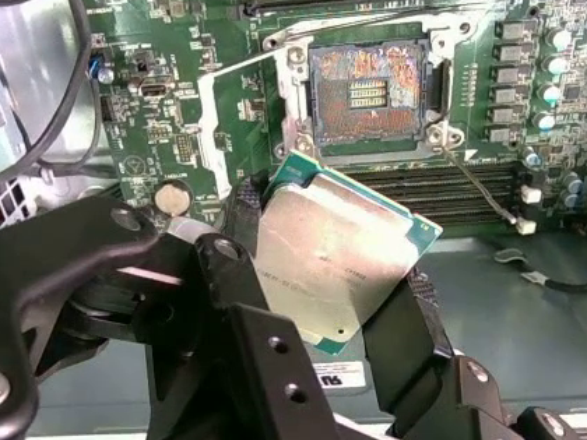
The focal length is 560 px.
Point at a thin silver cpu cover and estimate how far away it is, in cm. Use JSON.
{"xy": [336, 246], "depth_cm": 14.6}
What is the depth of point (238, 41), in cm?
27.5
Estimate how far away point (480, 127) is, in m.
0.296
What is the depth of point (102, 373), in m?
0.269
